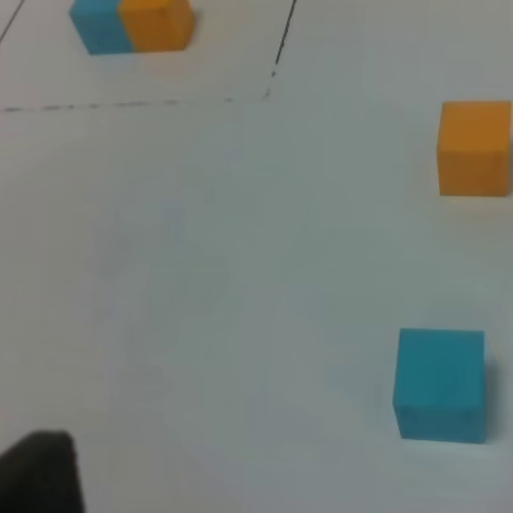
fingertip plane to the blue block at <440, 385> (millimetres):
206
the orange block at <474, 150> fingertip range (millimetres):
339
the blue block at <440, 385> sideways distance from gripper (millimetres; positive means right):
+51
